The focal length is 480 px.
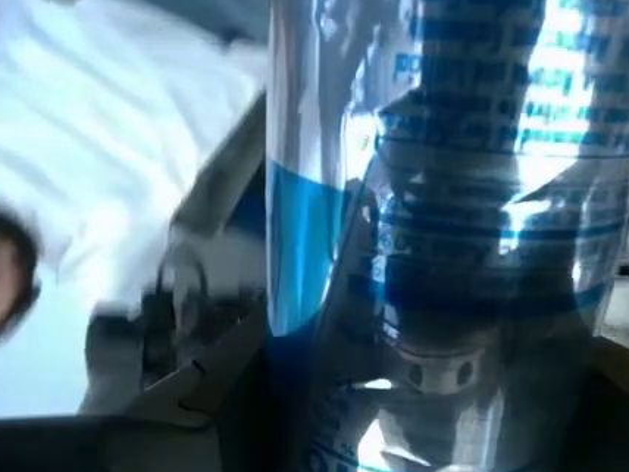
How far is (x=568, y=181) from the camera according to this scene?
0.183ft

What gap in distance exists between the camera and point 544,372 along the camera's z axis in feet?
0.199

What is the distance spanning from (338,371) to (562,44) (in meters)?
0.049

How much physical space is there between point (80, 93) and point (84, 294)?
0.849 ft

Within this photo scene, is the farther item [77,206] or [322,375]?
[77,206]

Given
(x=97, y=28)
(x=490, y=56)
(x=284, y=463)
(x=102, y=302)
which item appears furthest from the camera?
(x=102, y=302)

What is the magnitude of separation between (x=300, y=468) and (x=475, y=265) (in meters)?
0.040

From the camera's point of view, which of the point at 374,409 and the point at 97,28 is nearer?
the point at 374,409

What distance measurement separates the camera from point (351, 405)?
0.063m

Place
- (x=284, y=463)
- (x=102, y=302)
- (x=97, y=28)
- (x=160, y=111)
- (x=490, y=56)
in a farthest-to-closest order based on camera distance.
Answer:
(x=102, y=302) → (x=160, y=111) → (x=97, y=28) → (x=284, y=463) → (x=490, y=56)

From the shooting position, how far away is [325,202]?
0.201ft

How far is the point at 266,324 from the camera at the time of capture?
77 mm

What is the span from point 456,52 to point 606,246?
33 mm

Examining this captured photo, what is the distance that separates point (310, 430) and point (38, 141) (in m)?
0.607

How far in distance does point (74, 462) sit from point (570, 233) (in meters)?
0.057

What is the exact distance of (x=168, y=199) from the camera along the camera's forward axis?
2.081 ft

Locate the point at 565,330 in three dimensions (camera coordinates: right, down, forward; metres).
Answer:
(0.034, 0.013, 0.060)

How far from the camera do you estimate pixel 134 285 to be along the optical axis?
0.686 metres

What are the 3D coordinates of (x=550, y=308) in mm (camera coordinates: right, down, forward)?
(31, 9, 59)

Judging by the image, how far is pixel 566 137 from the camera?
0.179 ft

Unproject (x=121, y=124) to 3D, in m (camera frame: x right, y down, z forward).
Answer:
(-0.221, -0.129, 0.576)

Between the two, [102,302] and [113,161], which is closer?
[113,161]

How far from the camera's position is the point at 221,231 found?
744 millimetres
